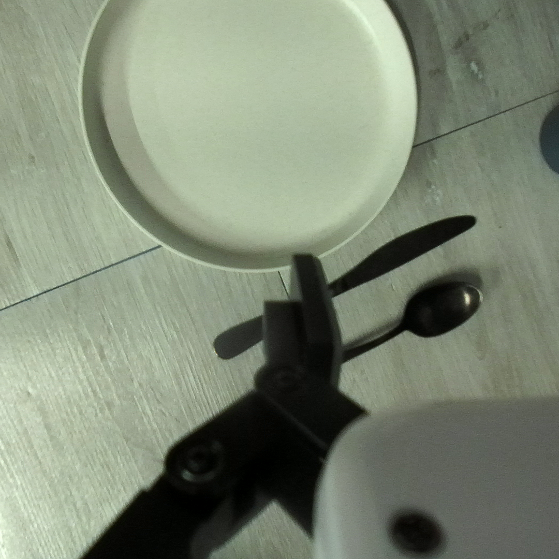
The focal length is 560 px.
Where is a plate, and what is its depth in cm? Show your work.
Position in the image: (256, 123)
Edge pixels: (86, 136), (413, 136)
Span in the image = 413 − 86 = 327 px
Real span ≈ 24.7 cm
Distance from the camera = focal length × real span ÷ span in the image = 560 × 24.7 ÷ 327 = 42.3 cm
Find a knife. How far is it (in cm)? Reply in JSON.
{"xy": [381, 259], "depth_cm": 45.8}
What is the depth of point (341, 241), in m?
0.428
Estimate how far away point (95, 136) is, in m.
0.405
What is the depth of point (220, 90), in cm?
43.0
